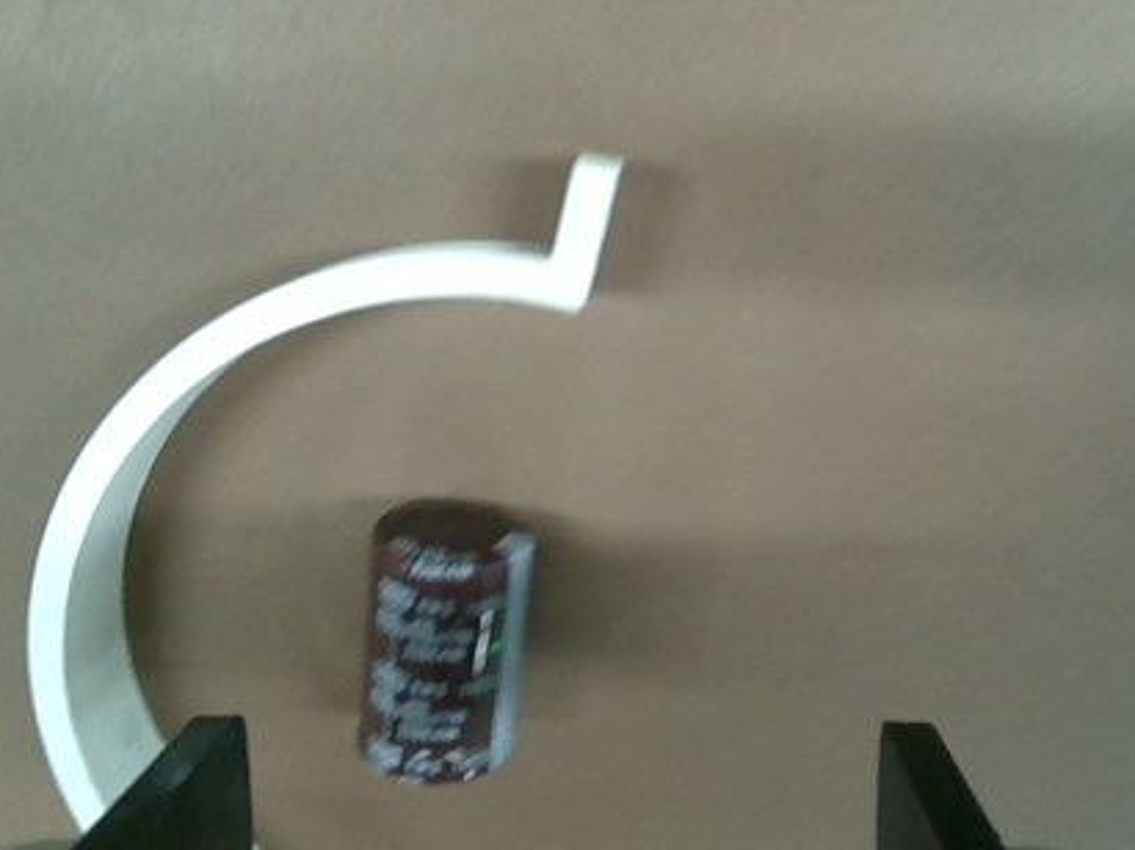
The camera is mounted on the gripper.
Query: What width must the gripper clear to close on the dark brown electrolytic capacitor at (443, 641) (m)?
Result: 0.029 m.
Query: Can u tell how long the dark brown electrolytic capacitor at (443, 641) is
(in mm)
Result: 52 mm.
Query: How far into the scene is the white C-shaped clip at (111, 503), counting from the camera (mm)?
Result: 193 mm.
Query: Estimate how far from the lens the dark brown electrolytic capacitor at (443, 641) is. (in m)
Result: 0.191 m.
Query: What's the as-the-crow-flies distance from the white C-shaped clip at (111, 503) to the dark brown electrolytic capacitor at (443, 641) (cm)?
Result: 6.5 cm.
